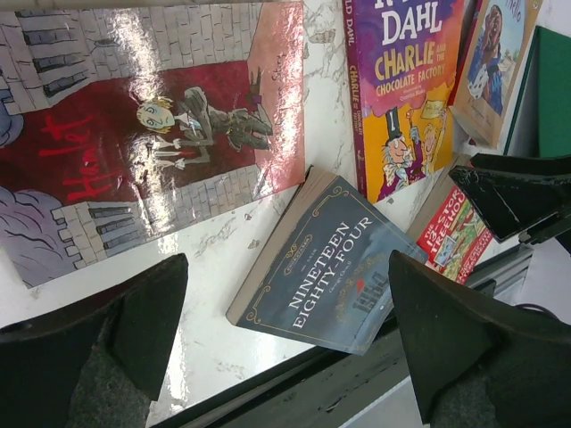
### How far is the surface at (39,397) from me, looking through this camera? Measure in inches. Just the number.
2.5

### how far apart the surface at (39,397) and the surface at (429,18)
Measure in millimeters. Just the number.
356

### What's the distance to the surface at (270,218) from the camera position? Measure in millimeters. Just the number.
285

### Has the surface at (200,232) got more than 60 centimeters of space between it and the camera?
nope

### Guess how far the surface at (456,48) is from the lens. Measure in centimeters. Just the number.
33.4

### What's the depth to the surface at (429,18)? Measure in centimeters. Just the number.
30.1

